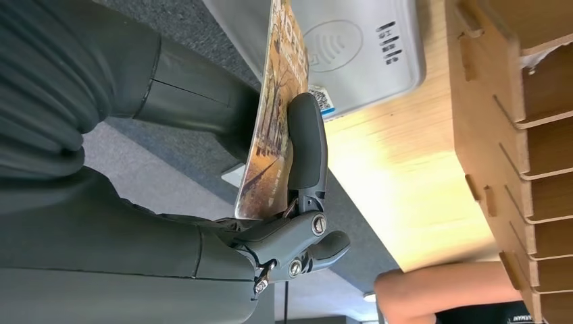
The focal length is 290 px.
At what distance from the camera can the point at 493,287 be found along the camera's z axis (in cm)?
43.6

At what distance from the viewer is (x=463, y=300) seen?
0.470 meters

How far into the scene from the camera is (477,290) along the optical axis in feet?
1.477

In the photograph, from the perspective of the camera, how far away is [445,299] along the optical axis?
0.485 m

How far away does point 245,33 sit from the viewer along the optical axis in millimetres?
148
